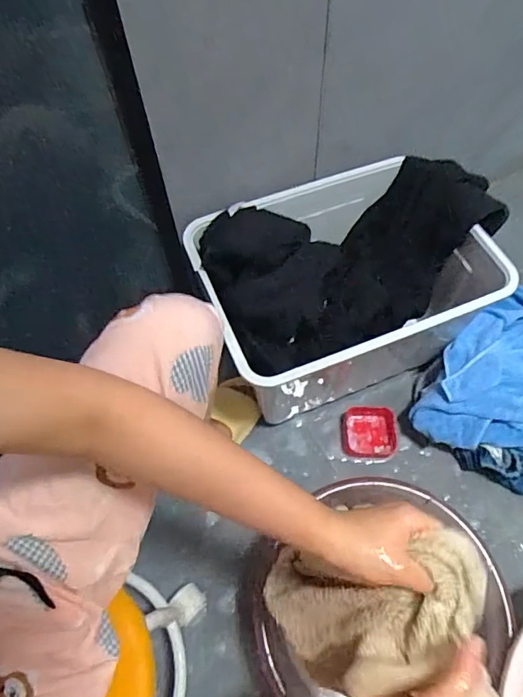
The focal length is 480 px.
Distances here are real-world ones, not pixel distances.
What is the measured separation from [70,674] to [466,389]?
0.655 meters

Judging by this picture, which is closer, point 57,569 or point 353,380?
point 57,569

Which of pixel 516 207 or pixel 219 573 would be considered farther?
pixel 516 207

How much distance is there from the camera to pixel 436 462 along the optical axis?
2.786 ft

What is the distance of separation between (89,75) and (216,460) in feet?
1.340

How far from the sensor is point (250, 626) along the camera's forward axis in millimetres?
735

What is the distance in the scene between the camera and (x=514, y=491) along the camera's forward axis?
82.5 cm

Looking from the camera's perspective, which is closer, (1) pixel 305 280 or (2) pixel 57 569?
(2) pixel 57 569

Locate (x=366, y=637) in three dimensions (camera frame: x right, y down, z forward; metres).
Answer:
(0.095, 0.259, 0.442)

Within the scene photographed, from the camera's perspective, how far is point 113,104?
516 millimetres

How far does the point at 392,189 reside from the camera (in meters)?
0.837

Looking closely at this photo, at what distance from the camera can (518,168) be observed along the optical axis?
43.92 inches

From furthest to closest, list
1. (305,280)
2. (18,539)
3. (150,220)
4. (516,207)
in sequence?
(516,207) → (305,280) → (150,220) → (18,539)

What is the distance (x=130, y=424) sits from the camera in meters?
0.372

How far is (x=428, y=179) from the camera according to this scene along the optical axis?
80.6cm

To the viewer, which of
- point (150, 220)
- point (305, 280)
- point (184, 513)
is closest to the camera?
point (150, 220)

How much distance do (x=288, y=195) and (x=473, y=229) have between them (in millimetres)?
303

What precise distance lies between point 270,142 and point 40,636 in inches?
26.58

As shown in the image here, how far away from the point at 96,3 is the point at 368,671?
2.059 ft

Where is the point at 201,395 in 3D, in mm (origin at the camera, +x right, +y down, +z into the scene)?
(-61, 48, 501)

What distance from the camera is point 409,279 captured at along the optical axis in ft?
2.587

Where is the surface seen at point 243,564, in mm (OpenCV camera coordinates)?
(-29, 341, 778)

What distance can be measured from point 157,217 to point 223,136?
7.23 inches
